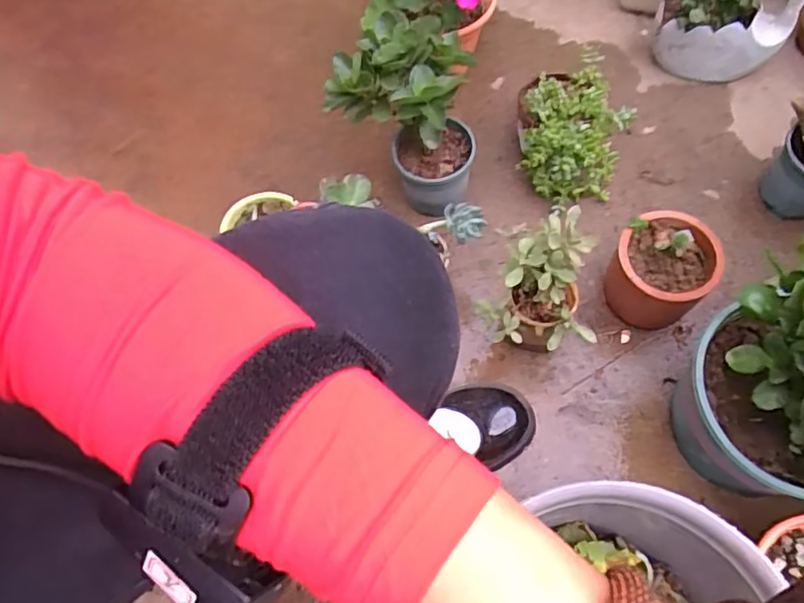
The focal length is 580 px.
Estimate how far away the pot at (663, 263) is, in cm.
74.5
